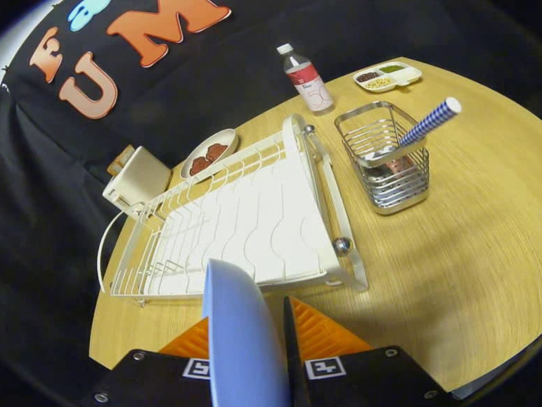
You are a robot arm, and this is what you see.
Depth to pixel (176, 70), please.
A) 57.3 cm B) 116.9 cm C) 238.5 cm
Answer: A) 57.3 cm
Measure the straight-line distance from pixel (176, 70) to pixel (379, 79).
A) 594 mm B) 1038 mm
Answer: A) 594 mm
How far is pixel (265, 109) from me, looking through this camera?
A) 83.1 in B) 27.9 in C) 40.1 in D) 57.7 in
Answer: B) 27.9 in
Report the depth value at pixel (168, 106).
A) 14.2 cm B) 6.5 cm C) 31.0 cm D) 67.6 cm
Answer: D) 67.6 cm
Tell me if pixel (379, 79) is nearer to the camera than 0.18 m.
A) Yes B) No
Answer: B) No
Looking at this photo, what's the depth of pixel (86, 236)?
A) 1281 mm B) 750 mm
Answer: B) 750 mm
